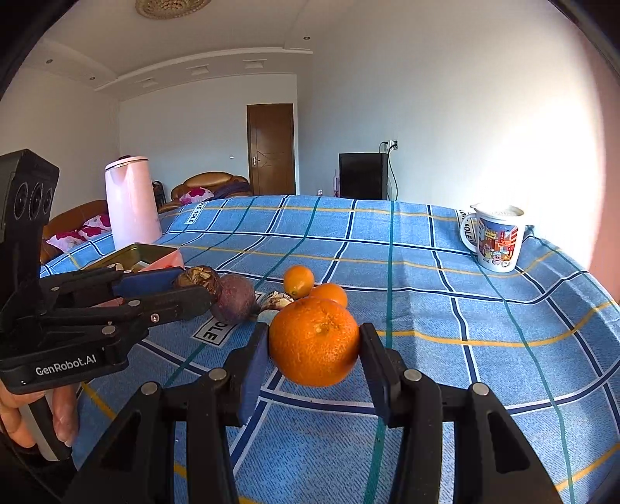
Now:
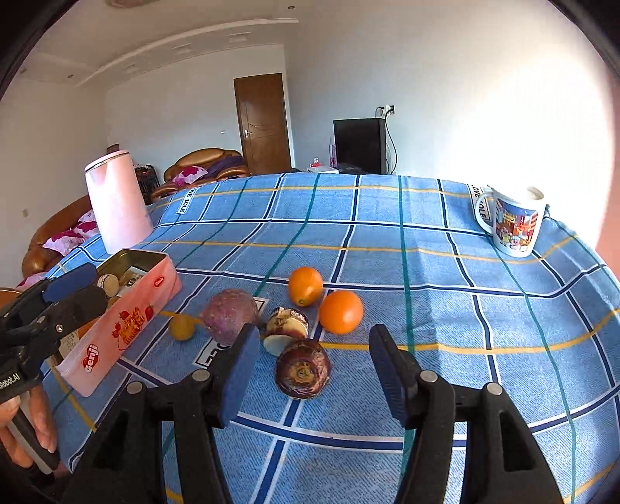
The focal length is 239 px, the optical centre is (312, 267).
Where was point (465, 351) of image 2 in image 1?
[441, 340]
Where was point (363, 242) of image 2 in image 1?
[354, 255]
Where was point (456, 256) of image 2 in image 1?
[439, 269]
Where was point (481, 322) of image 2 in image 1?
[458, 319]
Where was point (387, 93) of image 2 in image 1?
[391, 129]
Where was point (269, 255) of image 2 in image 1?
[269, 261]
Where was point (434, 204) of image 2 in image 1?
[423, 226]
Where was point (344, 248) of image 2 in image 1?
[336, 259]
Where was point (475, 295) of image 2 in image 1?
[453, 298]
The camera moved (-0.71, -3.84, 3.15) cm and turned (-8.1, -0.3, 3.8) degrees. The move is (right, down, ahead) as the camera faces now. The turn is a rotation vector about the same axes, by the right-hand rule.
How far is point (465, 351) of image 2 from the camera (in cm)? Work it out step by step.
In image 1: (441, 340)
Lens distortion: too large to triangulate
Estimated depth ≈ 16.0 cm
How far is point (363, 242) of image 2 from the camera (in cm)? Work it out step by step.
In image 1: (354, 255)
Lens distortion: small
Corrected for the turn = (354, 255) rotated by (8.1, 0.3, -3.8) degrees = (354, 218)
Parallax in y = 218 − 242 = -24 px
Pixels from centre = 218 − 267 = -49 px
Depth = (focal length × move down − pixels from centre × move ahead) ÷ parallax = (239 × (-3.84) − (-49) × 3.15) ÷ (-24) = (-917.76 − (-154.35)) ÷ (-24) = -763.41 ÷ (-24) = 31.8 cm
